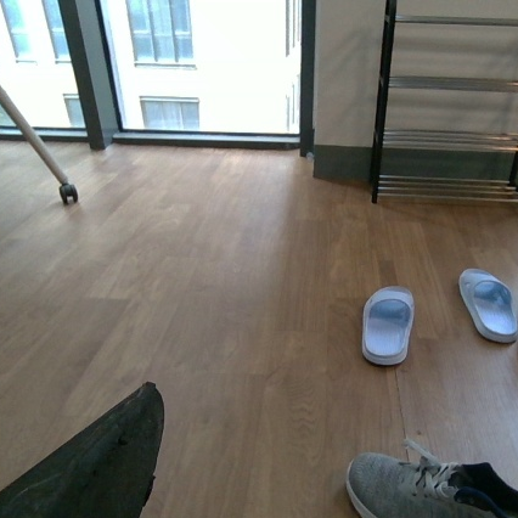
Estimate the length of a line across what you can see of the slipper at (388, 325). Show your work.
Physical size ~ 8.9 cm
Edges: (364, 324), (410, 327)
Size in pixels = sqrt((410 - 364)**2 + (327 - 324)**2) = 46 px
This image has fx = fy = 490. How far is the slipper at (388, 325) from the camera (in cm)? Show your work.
Depth = focal length * physical size / size in pixels = 490 * 8.9 / 46 = 94.8 cm
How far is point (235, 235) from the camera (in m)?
1.332
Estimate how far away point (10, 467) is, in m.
0.673
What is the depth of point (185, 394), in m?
0.795
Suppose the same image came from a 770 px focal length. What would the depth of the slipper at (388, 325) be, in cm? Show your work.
Depth = focal length * physical size / size in pixels = 770 * 8.9 / 46 = 149.0 cm
